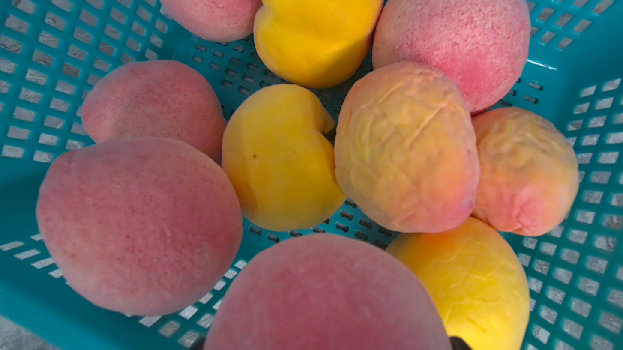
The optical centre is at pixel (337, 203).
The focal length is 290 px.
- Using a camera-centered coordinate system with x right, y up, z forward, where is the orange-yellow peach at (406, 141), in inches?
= (1.1, 0.7, 4.4)
